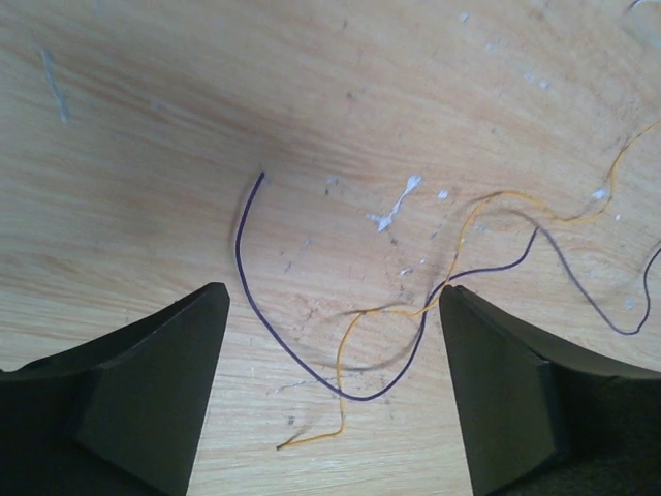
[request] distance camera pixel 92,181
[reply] ~6.4 inches
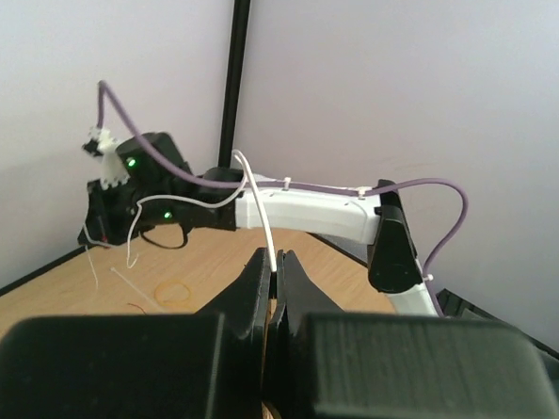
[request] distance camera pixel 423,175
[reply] ~33.5 inches
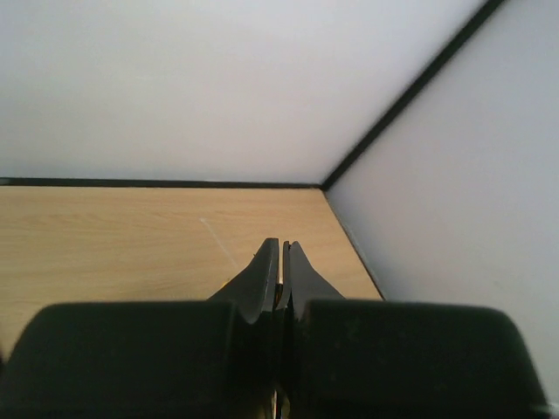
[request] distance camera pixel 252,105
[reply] ~29.1 inches
